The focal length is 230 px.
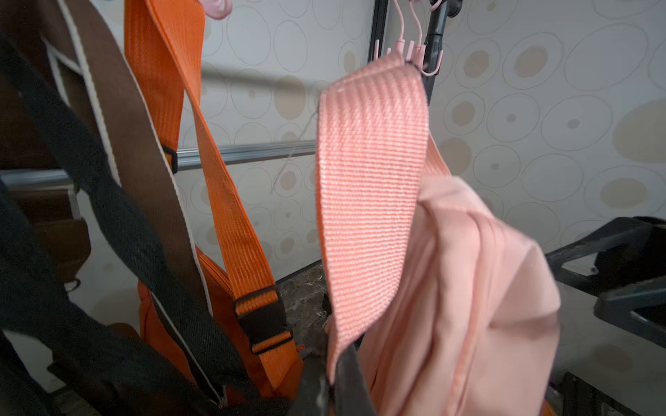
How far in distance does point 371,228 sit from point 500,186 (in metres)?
0.698

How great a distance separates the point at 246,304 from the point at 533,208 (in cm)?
68.6

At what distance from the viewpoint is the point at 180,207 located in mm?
180

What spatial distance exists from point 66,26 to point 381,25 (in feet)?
2.672

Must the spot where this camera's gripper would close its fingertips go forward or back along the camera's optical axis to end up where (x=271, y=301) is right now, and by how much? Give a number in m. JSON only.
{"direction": "forward", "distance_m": 0.120}

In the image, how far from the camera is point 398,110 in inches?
2.57

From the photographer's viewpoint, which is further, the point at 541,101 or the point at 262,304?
the point at 541,101

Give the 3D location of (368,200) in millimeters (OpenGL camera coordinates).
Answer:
(11, 2, -69)

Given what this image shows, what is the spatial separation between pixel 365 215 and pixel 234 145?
1.913 ft

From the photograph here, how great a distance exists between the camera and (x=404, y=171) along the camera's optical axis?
0.233 feet

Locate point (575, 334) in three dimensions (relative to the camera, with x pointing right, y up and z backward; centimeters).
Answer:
(59.5, -28.7, -56.2)

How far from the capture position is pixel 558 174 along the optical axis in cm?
52.6

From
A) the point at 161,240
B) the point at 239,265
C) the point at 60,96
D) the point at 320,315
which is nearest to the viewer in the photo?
the point at 60,96

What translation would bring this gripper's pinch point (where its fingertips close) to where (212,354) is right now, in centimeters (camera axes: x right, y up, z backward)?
(-9.2, -5.8, -8.7)

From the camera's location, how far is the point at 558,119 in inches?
19.92

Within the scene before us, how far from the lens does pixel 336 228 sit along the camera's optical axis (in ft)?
0.216

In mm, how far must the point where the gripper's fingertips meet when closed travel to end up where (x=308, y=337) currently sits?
578

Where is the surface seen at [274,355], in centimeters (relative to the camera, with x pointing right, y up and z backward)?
(-5.6, -14.0, -23.4)

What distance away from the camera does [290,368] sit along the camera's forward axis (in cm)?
25.2

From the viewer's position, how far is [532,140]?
546 millimetres

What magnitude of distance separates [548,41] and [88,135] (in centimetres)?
75.7

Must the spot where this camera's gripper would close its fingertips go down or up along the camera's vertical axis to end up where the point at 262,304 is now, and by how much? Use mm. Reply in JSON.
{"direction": "down", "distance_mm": 33}

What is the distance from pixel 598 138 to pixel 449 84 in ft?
1.100

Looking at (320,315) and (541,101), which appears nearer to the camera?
(541,101)

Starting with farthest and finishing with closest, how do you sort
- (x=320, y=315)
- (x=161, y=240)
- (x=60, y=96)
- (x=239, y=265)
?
(x=320, y=315) → (x=239, y=265) → (x=161, y=240) → (x=60, y=96)

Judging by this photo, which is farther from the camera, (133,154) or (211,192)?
(211,192)

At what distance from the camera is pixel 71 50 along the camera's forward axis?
0.429ft
